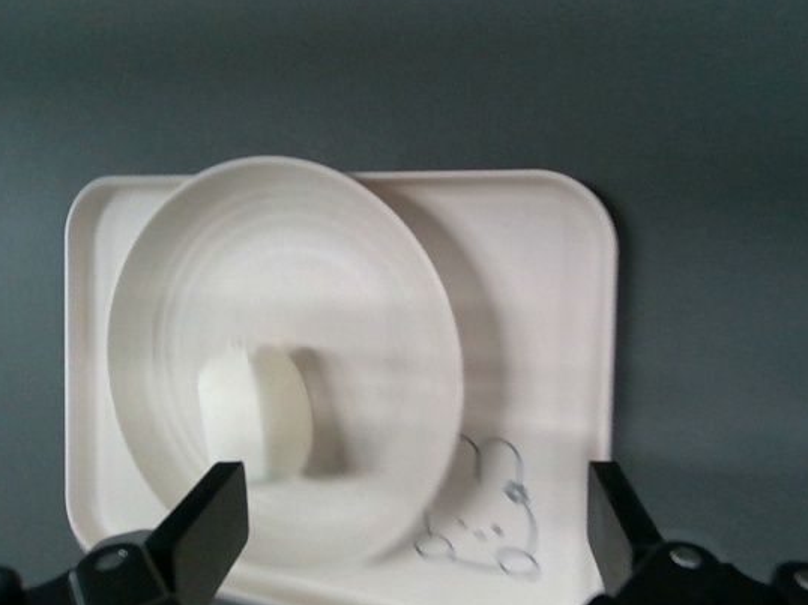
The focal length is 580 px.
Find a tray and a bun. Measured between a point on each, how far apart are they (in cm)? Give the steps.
Tray: pixel (560, 305), depth ≈ 25.9 cm
Bun: pixel (253, 415), depth ≈ 30.3 cm
Difference in the image plane ≈ 16.3 cm
Depth difference = 30.3 − 25.9 = 4.4 cm
Total distance = √(difference in the image plane² + depth difference²) = √(16.3² + 4.4²) = 16.9 cm
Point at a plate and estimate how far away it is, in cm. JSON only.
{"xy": [380, 291], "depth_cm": 28.7}
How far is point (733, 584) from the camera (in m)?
0.10
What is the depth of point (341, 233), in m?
0.29
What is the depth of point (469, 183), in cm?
27.0
